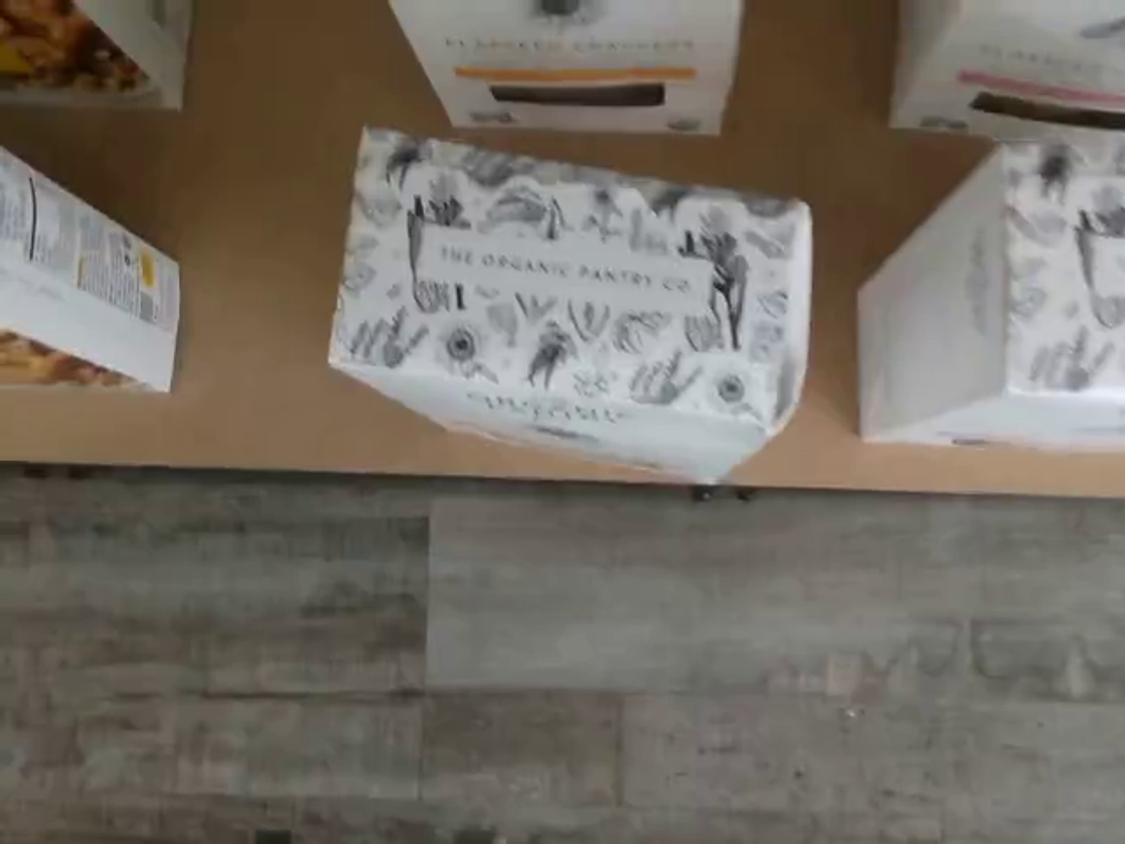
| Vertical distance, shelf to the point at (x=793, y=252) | 19.1 cm |
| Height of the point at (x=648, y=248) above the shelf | 18.9 cm |
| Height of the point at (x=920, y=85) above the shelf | 4.7 cm |
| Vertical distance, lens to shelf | 45.4 cm |
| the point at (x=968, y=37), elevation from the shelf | 9.2 cm |
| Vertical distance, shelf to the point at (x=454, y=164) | 18.5 cm |
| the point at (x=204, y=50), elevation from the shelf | 0.0 cm |
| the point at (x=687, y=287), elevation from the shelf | 19.0 cm |
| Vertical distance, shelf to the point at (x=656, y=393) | 18.2 cm |
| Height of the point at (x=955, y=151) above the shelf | 0.0 cm |
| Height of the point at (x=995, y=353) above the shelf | 17.2 cm |
